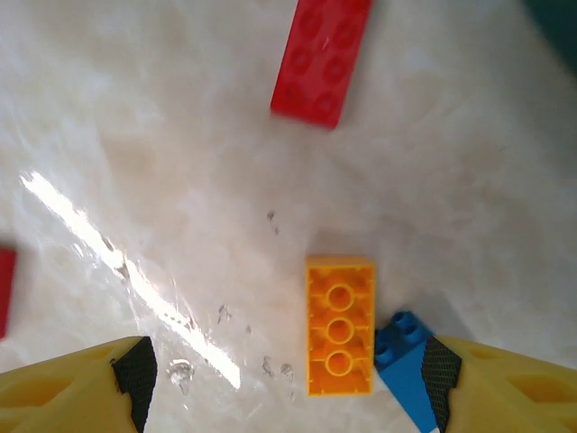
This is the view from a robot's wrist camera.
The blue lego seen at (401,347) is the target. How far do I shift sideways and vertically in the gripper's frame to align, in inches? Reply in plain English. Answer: In the gripper frame, pointing the fingers straight at the blue lego seen at (401,347) calls for a shift of 2.0 inches to the right and 2.0 inches down.
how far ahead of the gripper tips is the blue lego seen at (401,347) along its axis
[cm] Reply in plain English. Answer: To be level with the blue lego seen at (401,347), the gripper must still advance 5.2 centimetres.
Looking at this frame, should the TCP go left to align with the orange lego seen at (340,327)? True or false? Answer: False
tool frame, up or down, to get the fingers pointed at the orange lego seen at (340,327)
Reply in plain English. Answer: To aim directly at the orange lego seen at (340,327), the end effector must shift, in its own frame, down.
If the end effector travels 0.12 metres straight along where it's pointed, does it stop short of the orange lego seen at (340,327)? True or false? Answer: False
